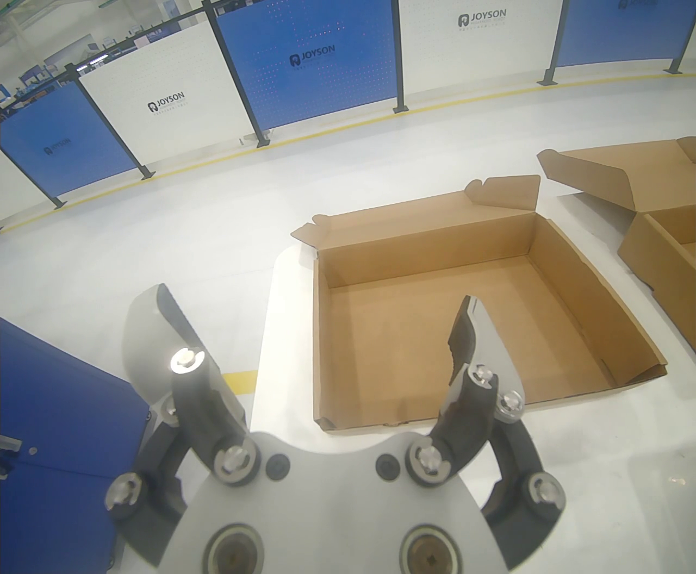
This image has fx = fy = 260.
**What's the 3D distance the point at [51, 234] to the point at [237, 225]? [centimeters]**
~279.4 centimeters

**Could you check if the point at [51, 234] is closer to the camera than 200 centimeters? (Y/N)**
N.

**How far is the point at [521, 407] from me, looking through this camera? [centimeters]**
It's about 7.4 centimeters away.

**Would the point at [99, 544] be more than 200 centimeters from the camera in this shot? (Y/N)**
N.

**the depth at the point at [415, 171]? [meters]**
Roughly 1.985 meters from the viewpoint.

